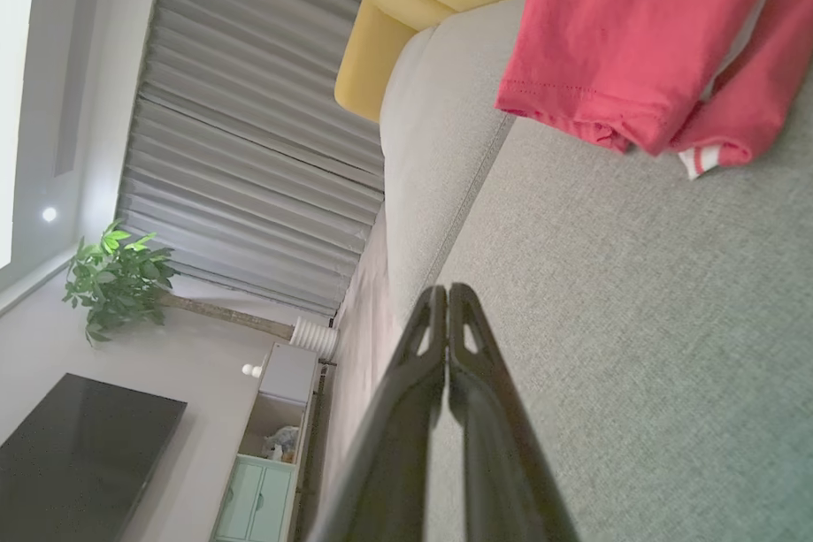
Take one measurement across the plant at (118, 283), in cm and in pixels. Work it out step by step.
Physical size ≈ 78.2 cm
Opposite edges: (103, 341), (131, 234)
Size in pixels = √((131 - 103)² + (341 - 234)²) = 111 px
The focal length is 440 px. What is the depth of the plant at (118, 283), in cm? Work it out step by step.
Distance = focal length × physical size / size in pixels = 440 × 78.2 / 111 = 310.0 cm
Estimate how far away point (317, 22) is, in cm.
316.8
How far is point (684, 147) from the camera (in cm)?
16.1
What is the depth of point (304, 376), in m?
3.015
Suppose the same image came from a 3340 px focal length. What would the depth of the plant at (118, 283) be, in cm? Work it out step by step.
Distance = focal length × physical size / size in pixels = 3340 × 78.2 / 111 = 2353.0 cm
